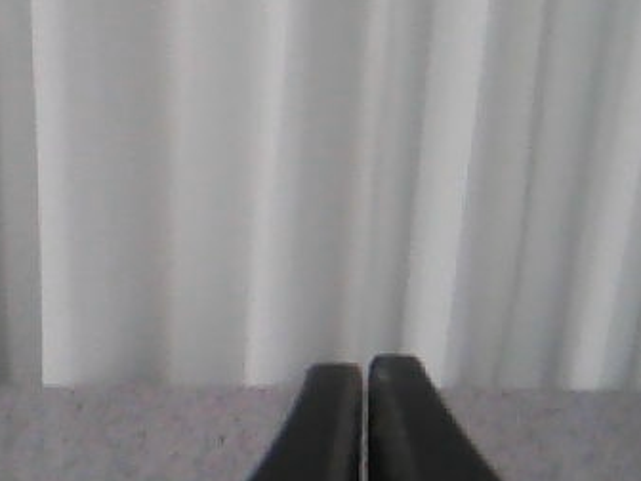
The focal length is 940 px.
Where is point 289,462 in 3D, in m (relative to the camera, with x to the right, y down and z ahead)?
(-0.003, 0.021, 0.093)

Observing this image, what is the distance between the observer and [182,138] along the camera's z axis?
2.228 ft

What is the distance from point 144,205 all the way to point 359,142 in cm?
16.3

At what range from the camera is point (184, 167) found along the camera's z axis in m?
0.690

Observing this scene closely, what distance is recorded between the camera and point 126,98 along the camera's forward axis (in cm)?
65.0

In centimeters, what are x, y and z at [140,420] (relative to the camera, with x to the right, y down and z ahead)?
(-12.2, 12.2, 65.9)

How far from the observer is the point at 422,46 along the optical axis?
2.091 feet

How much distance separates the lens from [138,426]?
0.654m

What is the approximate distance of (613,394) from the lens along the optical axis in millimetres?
714

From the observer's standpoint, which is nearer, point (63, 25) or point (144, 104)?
point (63, 25)

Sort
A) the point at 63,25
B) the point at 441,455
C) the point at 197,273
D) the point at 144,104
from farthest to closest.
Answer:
the point at 197,273 → the point at 144,104 → the point at 63,25 → the point at 441,455

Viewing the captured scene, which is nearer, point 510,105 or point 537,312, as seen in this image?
point 510,105

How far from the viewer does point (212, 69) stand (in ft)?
2.123

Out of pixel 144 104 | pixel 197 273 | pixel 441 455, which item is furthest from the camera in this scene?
pixel 197 273

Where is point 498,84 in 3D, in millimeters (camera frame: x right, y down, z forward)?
(123, -107, 645)

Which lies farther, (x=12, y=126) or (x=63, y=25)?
(x=12, y=126)

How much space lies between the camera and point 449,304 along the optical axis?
27.42 inches

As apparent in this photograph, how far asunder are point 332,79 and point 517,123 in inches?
5.48

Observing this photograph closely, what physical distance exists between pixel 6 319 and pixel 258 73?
0.278 meters

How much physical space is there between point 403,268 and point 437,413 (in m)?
0.611

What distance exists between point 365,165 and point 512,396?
0.669 ft

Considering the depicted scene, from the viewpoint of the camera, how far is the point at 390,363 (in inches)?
4.62

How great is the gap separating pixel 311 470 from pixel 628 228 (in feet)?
2.057
